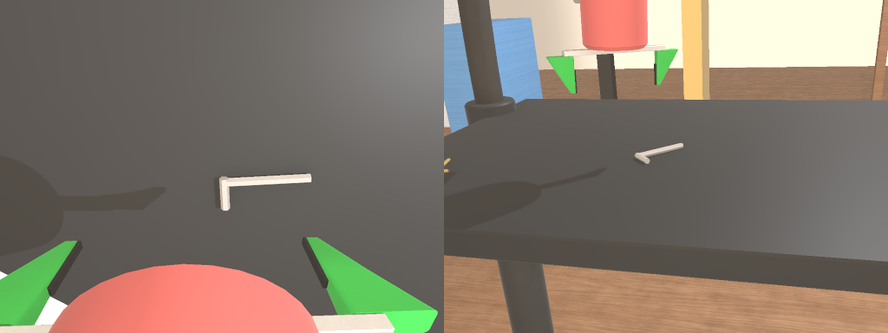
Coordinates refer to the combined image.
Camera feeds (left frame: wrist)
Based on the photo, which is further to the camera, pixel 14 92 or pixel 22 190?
pixel 22 190

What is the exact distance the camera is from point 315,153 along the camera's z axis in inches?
8.08

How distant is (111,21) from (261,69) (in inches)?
3.91

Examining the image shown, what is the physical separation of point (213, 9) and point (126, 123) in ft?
0.312

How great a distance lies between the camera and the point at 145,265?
24.6 cm

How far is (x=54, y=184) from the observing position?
8.34 inches

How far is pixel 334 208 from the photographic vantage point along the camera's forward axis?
0.225 metres

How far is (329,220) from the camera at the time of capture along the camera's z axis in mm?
230

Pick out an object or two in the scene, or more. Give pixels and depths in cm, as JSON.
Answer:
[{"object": "hex key", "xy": [256, 181], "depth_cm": 20.7}]

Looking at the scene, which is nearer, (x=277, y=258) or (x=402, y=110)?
(x=402, y=110)

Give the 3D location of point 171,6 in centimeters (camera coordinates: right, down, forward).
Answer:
(-3.1, -9.8, 16.6)

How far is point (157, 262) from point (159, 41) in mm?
182

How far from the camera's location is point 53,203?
0.219m

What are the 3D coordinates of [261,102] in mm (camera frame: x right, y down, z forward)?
(27, -45, 189)

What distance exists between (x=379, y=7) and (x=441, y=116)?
92 mm

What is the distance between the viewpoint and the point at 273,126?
196mm

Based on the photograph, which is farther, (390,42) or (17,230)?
(17,230)

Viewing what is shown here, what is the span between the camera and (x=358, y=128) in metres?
0.198
